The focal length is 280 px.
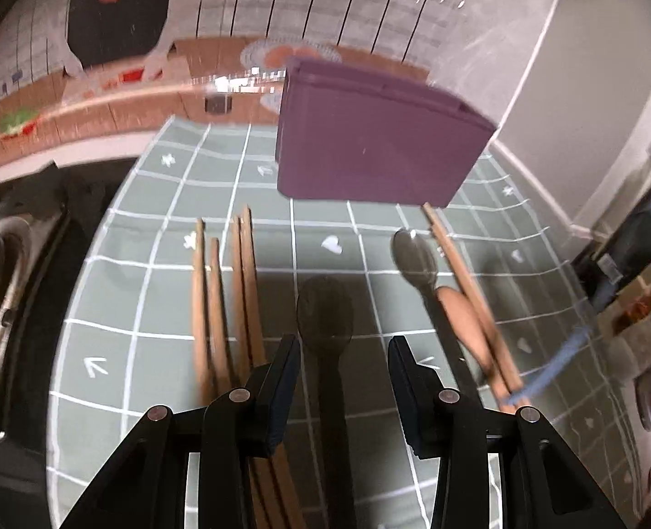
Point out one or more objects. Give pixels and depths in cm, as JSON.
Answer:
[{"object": "dark spoon", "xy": [325, 311], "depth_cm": 17.0}]

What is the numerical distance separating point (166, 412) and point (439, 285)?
191 mm

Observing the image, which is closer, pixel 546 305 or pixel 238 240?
pixel 238 240

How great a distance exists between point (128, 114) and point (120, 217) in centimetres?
19.1

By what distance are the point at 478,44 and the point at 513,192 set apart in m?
0.206

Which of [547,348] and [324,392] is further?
[547,348]

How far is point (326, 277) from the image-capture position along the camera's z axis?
0.609 ft

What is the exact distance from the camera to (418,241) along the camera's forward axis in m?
0.225

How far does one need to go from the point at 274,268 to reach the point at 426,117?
16.0 centimetres

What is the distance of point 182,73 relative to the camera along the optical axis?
24.2cm

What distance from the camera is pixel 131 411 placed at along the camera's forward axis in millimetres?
105

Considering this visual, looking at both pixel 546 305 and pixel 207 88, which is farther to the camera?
pixel 207 88

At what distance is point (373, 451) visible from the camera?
119 millimetres

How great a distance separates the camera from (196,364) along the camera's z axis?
13.1 cm

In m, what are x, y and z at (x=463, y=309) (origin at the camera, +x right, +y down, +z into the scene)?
(0.098, 0.032, 0.182)

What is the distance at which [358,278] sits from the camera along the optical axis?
190mm

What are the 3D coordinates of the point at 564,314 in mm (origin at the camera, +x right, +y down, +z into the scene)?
(242, 50, 206)

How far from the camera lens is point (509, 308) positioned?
0.201 meters
